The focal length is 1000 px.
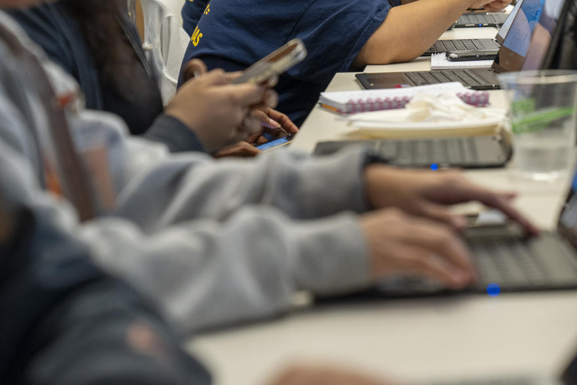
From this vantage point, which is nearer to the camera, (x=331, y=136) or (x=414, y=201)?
(x=414, y=201)

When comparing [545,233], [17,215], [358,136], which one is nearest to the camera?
[17,215]

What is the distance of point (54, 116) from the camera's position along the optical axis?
102 cm

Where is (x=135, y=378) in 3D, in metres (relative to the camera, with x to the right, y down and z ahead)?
(-0.09, 0.11, 0.61)

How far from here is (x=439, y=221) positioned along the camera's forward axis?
101 cm

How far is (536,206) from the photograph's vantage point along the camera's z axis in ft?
3.82

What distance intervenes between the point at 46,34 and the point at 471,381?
967 mm

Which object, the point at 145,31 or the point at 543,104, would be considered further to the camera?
the point at 145,31

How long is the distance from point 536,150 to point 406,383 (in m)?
0.63

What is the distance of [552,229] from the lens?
1.06m

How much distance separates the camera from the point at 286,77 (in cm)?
235

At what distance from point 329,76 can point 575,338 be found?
1591mm

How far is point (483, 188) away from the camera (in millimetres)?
1023

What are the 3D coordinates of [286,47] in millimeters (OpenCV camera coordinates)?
(-3, -232, 1595)

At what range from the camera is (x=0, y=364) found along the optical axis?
2.26ft

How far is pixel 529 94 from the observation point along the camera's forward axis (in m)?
1.24

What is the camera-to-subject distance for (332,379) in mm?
555

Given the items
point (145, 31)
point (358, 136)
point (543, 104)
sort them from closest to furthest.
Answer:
1. point (543, 104)
2. point (358, 136)
3. point (145, 31)

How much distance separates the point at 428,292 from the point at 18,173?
1.20 ft

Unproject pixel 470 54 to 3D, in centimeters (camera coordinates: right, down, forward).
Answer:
(43, -33, 236)

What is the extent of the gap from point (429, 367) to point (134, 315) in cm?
22

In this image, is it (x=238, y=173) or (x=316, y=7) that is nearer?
(x=238, y=173)

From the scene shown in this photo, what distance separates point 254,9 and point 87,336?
5.70ft
